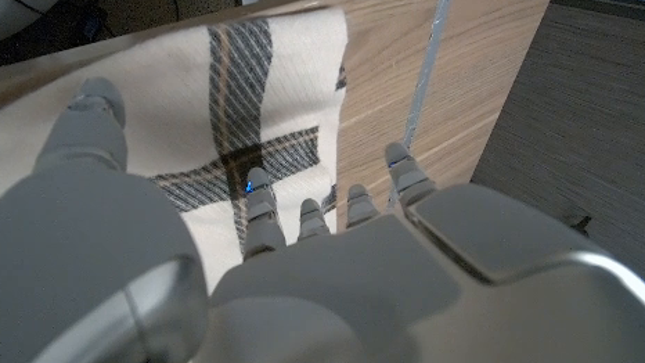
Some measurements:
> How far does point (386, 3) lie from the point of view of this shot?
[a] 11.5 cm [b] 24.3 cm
b
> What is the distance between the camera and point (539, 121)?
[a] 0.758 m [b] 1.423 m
b
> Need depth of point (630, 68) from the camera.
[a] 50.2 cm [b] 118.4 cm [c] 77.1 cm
b
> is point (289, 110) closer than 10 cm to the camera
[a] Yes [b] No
b
